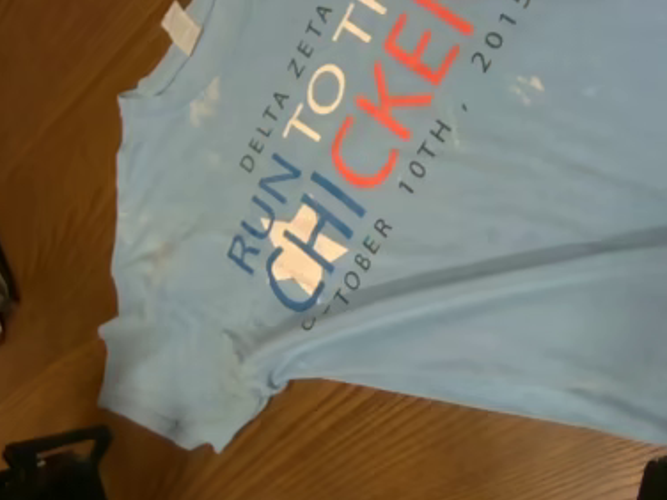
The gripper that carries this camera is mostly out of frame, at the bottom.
<question>Which way is the cloth located at 529,187 from the fingertips, left or right, and how far, in millimetres? Answer in a sentence.</question>
<answer>Centering the tool tip on the cloth located at 529,187 calls for a sideways translation of 109 millimeters to the right.</answer>
<question>Is the cloth located at 529,187 beyond where the jaws end up after a 200 millimeters advance along their pointing direction? Write 1 for yes and 0 for no.</question>
<answer>1</answer>
